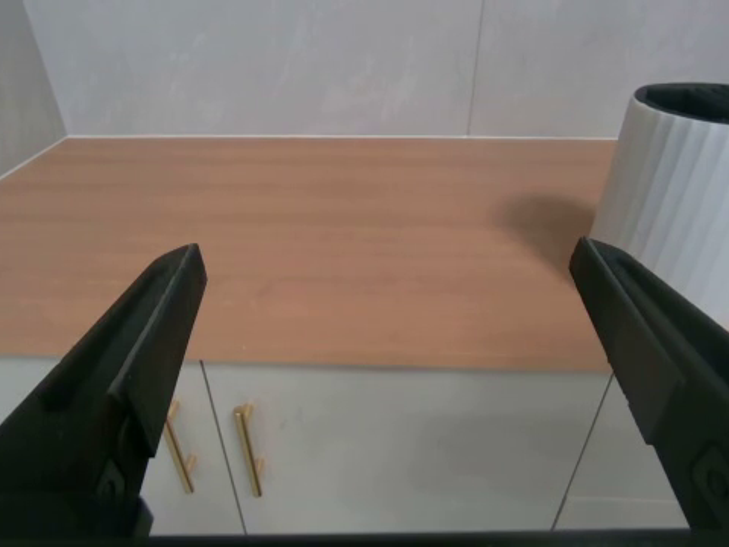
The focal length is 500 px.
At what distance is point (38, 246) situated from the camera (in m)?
0.61

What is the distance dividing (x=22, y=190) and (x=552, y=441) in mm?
825

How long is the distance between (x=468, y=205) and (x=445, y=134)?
0.30m

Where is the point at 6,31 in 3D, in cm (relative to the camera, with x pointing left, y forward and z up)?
(58.7, 78.9, 39.8)

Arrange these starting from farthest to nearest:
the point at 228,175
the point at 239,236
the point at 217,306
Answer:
the point at 228,175, the point at 239,236, the point at 217,306

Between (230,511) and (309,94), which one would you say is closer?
(230,511)

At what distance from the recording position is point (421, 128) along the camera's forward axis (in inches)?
37.43

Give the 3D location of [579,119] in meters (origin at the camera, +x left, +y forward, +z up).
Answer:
(-0.408, 0.942, 0.293)

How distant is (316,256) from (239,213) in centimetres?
16.0

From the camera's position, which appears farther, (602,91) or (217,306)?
(602,91)

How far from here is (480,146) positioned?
921mm

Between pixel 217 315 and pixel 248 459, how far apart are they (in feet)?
0.55

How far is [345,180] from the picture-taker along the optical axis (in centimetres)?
78.1

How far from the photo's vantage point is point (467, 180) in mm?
784

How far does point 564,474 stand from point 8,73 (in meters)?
1.02

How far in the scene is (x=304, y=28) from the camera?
84.8cm

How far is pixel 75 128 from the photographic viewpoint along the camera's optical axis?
3.082 feet

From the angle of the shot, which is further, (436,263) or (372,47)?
(372,47)

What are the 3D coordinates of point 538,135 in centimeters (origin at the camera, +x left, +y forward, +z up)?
(-33.6, 96.0, 26.6)

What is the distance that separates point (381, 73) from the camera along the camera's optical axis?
89.2 cm

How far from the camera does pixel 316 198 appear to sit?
0.73 metres

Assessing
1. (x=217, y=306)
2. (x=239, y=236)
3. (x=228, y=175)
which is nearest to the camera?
(x=217, y=306)

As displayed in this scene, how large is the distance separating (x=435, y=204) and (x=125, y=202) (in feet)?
1.47
